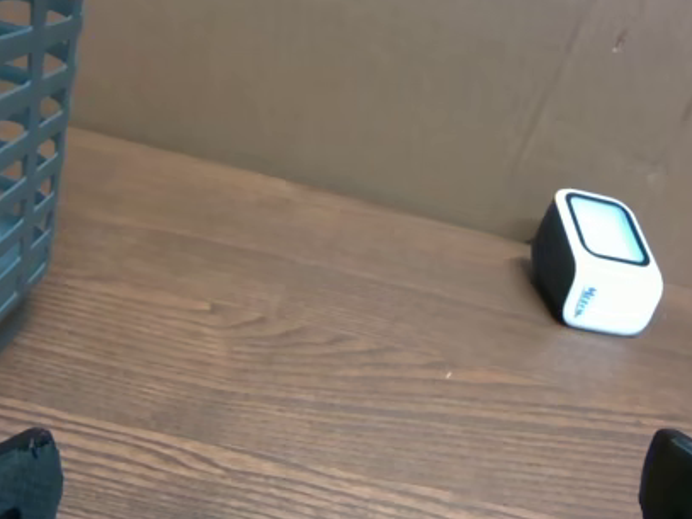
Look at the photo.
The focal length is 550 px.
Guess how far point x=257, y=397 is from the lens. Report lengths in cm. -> I'd estimate 33.2cm.
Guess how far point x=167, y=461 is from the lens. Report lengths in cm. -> I'd estimate 27.8cm.
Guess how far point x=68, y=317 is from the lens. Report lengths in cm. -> I'd estimate 34.8cm.
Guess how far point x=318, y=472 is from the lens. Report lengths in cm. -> I'd estimate 29.7cm.
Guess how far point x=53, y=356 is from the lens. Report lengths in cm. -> I'd estimate 31.7cm.
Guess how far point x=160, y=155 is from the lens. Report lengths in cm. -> I'd estimate 59.2cm.
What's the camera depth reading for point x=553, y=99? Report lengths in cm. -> Point x=553, y=99 sits about 57.4cm away.
